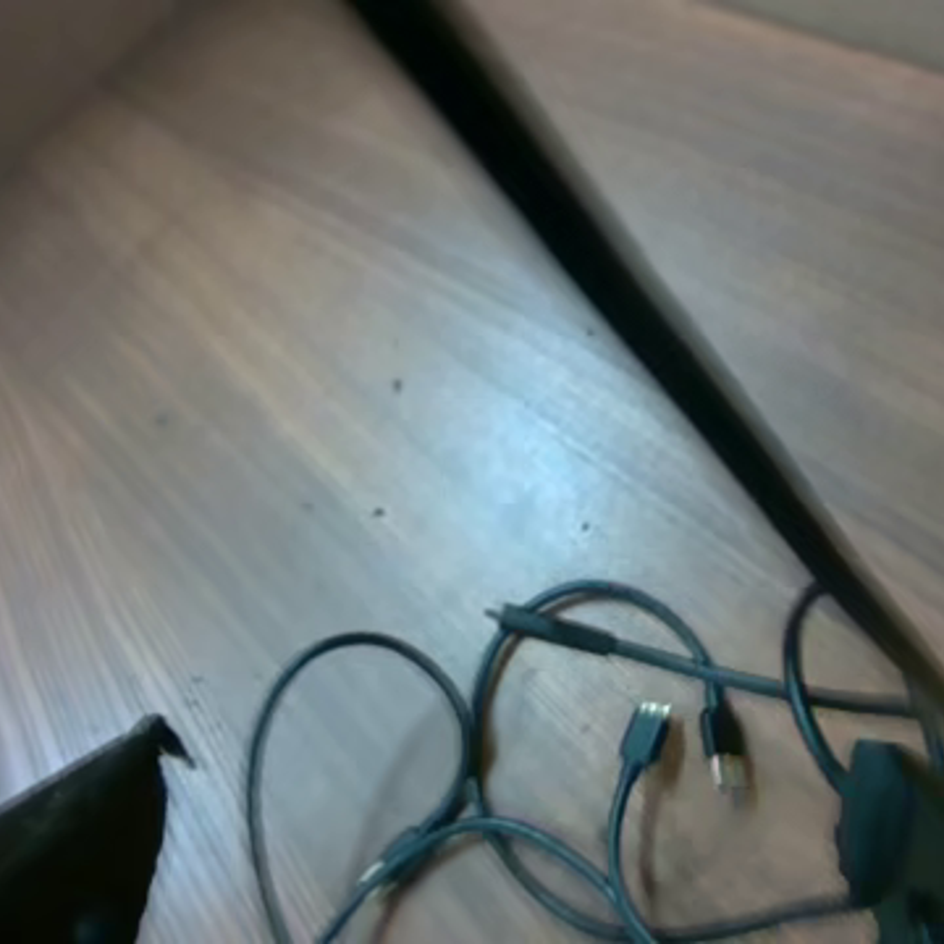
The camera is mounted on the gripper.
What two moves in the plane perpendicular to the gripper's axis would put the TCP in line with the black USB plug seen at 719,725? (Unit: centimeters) Shift 8.2cm to the right and 16.6cm down.
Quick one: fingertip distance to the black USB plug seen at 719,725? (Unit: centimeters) Something like 27.2cm.
